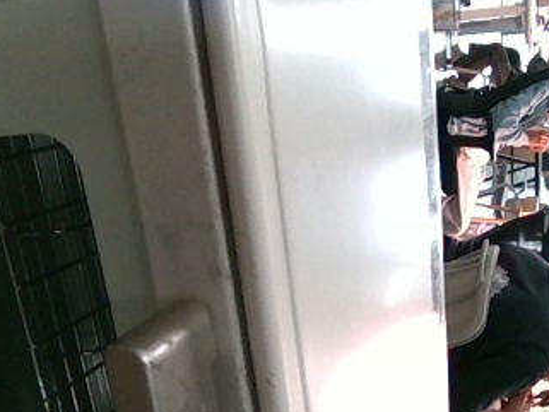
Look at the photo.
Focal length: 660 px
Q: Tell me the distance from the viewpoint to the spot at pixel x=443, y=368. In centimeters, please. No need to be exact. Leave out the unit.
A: 35
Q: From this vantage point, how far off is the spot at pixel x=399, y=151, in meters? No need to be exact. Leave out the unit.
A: 0.26
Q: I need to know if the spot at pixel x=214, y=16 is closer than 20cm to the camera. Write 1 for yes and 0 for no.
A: 1
